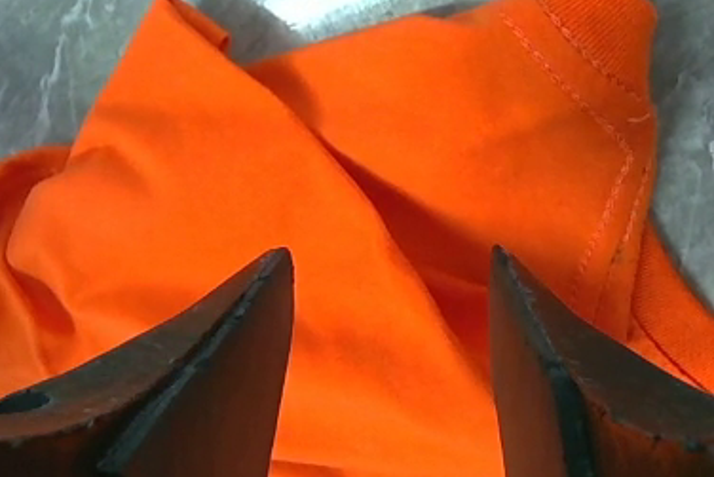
fingers to the orange cloth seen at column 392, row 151 forward along the approach axis - 0.047 m
